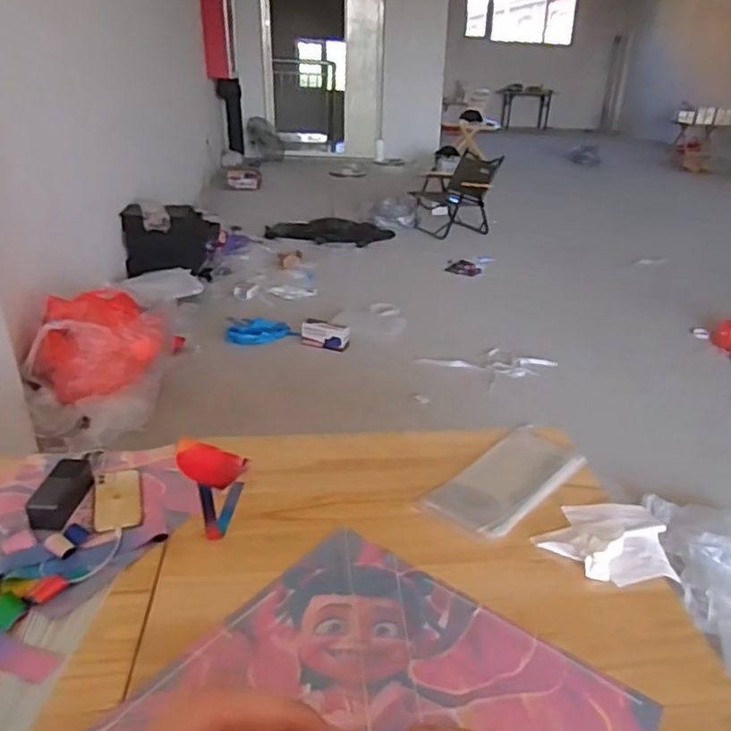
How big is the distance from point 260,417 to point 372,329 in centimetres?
82.2

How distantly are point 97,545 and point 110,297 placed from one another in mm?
1398

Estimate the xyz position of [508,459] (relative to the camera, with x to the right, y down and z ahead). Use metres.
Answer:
(0.276, 0.181, 1.186)

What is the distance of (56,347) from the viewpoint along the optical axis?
6.858 ft

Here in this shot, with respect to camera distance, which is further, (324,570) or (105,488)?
(105,488)

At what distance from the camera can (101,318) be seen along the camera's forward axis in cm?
213.6

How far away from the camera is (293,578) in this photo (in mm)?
936

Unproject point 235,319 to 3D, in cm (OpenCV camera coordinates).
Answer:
(-59.7, -20.9, 290.3)

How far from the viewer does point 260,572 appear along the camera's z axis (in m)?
0.945

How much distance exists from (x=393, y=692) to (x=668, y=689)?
33.7 centimetres

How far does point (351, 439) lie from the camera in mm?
1281

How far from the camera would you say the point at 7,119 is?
7.344 feet

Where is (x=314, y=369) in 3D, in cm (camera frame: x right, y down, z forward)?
(-20.9, 1.6, 258.5)

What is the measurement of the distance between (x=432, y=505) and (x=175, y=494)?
17.64 inches

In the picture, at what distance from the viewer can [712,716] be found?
2.362 feet

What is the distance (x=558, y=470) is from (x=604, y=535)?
179 mm

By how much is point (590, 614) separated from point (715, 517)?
1.064 m

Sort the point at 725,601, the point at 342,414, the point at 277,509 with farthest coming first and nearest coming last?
the point at 342,414 → the point at 725,601 → the point at 277,509

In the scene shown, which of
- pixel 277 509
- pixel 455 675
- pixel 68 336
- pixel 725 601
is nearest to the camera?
pixel 455 675

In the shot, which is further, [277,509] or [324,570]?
[277,509]

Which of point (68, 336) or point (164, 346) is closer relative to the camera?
point (68, 336)

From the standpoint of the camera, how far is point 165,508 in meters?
1.064

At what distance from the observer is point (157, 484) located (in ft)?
3.680
